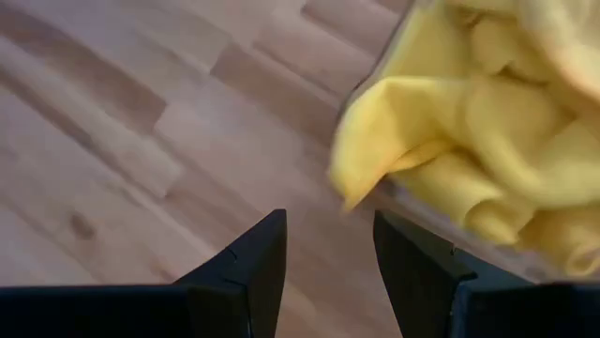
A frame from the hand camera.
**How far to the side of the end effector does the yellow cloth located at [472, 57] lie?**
Close to 8.2 centimetres right.

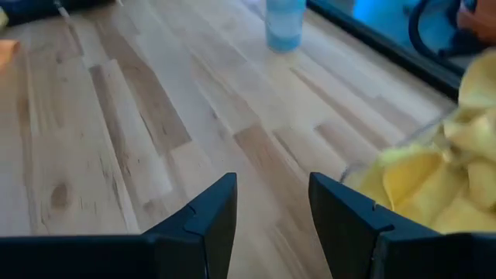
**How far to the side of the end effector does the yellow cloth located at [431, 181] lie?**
Close to 11.0 centimetres right.

